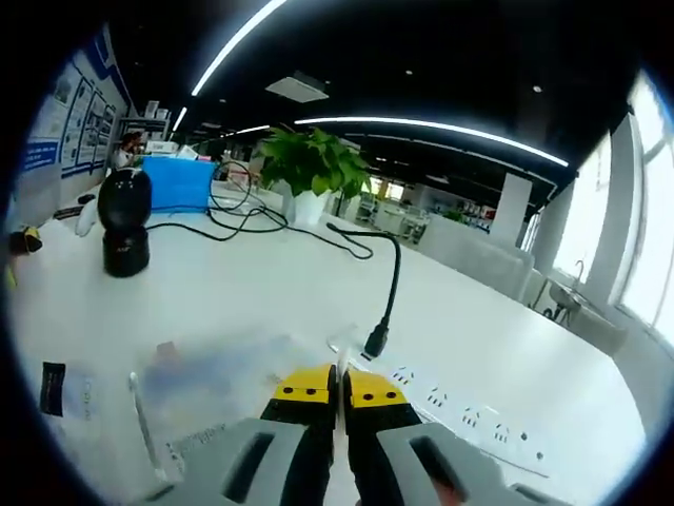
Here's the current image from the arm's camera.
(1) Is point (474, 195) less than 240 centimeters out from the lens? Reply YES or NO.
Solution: NO
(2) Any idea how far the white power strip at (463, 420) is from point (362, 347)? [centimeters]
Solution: 13.3
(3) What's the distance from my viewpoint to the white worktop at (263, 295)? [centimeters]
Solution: 26.6
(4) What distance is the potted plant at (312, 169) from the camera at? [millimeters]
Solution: 574
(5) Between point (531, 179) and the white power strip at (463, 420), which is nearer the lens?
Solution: white power strip at (463, 420)
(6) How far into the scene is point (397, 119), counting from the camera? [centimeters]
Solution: 347.2
